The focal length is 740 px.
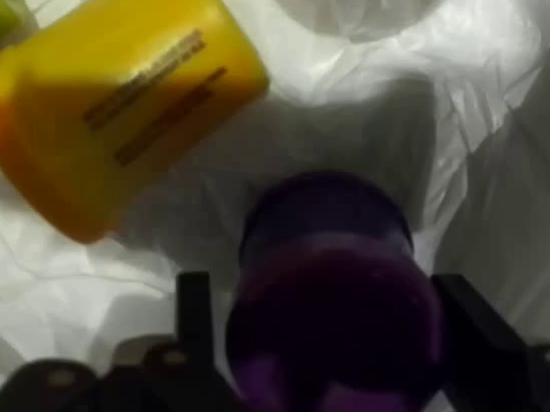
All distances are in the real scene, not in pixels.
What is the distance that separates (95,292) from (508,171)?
116mm

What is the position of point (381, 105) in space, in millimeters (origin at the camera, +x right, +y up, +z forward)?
(26, 26, 192)

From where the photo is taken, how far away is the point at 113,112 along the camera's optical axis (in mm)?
149

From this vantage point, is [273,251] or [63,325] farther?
[63,325]

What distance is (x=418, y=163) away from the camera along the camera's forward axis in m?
0.198

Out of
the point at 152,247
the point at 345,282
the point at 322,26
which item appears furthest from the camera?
the point at 152,247

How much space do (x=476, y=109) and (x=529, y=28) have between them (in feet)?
0.073

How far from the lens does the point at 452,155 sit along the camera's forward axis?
19.8cm

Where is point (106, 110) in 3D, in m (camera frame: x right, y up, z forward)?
(-0.035, 0.020, 0.148)

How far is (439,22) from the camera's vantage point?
0.185 m

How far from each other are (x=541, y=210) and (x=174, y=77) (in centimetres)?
9.9

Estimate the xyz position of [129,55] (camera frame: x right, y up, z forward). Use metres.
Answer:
(-0.030, 0.031, 0.149)

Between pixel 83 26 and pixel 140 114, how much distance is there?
0.022 metres

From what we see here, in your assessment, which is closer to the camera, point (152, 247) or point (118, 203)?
point (118, 203)

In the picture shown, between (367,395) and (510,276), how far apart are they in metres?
0.061

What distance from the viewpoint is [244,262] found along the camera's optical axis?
18.3 centimetres

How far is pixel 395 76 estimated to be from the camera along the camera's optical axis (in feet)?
0.623

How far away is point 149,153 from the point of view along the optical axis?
0.511ft

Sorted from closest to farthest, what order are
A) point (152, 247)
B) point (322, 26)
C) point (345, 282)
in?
1. point (345, 282)
2. point (322, 26)
3. point (152, 247)

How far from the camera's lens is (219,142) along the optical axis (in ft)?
0.633

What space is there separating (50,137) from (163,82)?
2.6 centimetres

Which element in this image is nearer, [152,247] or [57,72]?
[57,72]

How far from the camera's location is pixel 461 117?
0.638 feet
